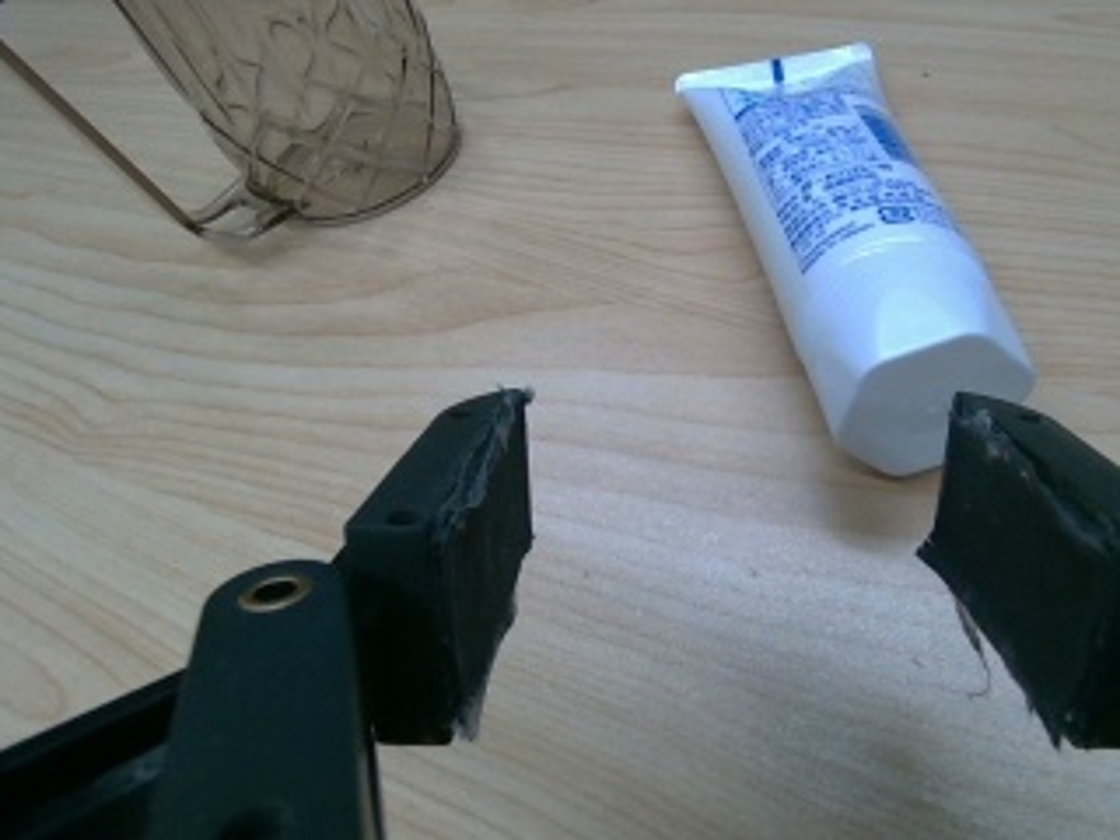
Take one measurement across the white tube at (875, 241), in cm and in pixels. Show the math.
Real span ~ 3.6 cm
Edges: (775, 287), (944, 210)
Span in the image = sqrt((944 - 775)**2 + (287 - 210)**2) = 186 px
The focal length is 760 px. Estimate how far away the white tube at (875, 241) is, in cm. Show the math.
Depth = focal length * real span / span in the image = 760 * 3.6 / 186 = 14.7 cm
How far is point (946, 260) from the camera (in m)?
0.137
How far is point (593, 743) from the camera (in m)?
0.135
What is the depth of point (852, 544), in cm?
15.0
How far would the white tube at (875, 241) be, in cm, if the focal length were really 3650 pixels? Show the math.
Depth = focal length * real span / span in the image = 3650 * 3.6 / 186 = 70.6 cm
